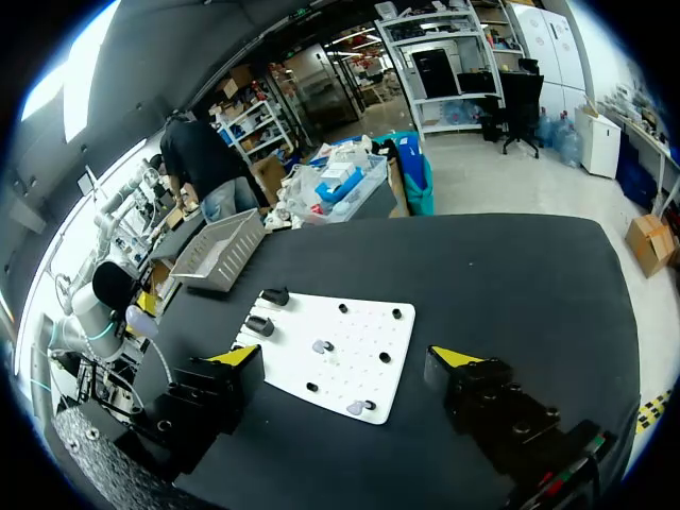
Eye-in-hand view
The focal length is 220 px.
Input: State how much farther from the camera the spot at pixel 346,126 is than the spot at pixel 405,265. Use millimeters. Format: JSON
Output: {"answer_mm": 3815}
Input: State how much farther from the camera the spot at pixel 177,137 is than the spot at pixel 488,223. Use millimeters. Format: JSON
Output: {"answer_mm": 489}
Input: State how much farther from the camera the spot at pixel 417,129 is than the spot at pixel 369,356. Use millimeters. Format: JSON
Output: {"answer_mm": 2378}
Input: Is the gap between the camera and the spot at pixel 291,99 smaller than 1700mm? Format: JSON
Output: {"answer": false}
